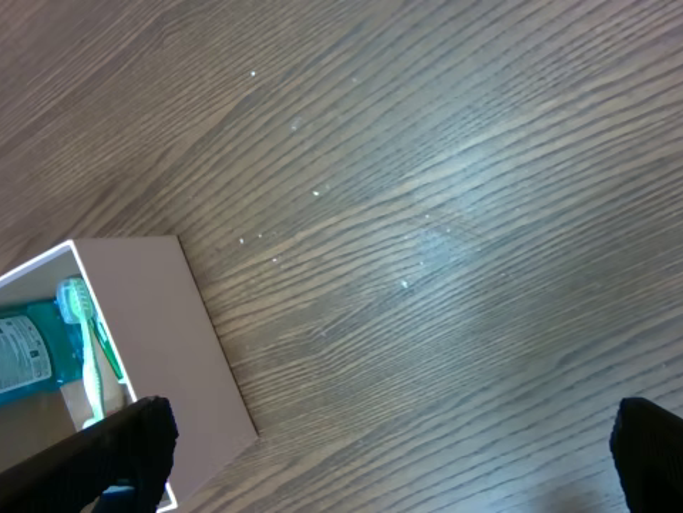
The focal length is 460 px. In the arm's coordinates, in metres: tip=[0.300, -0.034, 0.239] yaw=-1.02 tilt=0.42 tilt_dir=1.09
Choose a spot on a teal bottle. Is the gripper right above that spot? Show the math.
Teal bottle: pixel (7, 355)
Spot straight below the gripper: (465, 279)
Gap right in the image ≈ -0.345 m
Gap up in the image ≈ -0.064 m
Image right, in the arm's axes = (cos(yaw), sin(yaw)) = (cos(-1.02), sin(-1.02)) = (0.523, -0.852)
Image up, in the arm's axes = (-sin(yaw), cos(yaw)) = (0.852, 0.523)
Move = gap right × image right + gap up × image up = -0.345 × (0.523, -0.852) + (-0.064) × (0.852, 0.523) = (-0.235, 0.260) m
Goal = tip + move = (0.300, -0.034) + (-0.235, 0.260) = (0.065, 0.226) m
Distance to move = √((-0.235)² + 0.260²) = 0.350 m
Lined up (within 0.02 m)? 0.350 ≥ 0.02, so no
